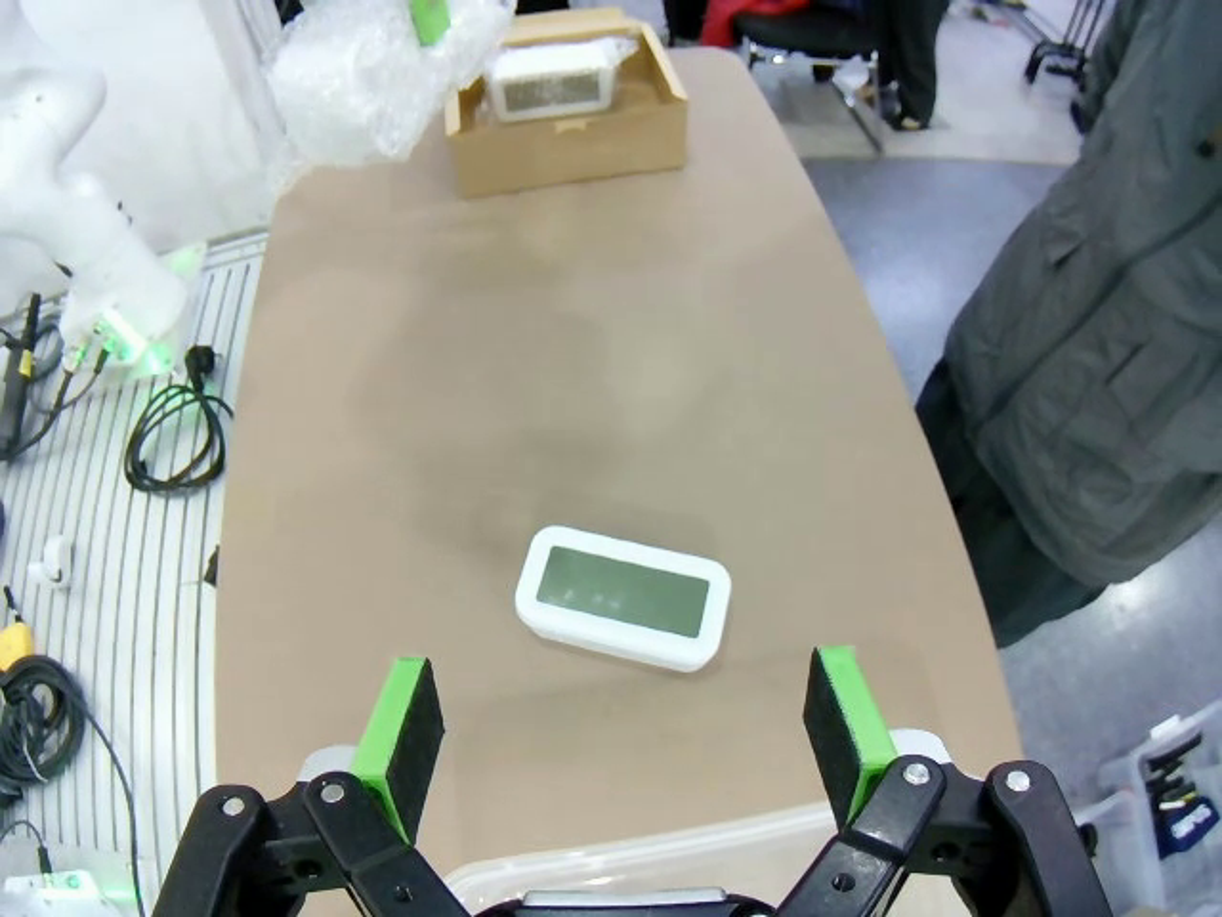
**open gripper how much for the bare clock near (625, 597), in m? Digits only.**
0.075

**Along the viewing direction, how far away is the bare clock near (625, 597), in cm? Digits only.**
44.3

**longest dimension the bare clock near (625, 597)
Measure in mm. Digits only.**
136

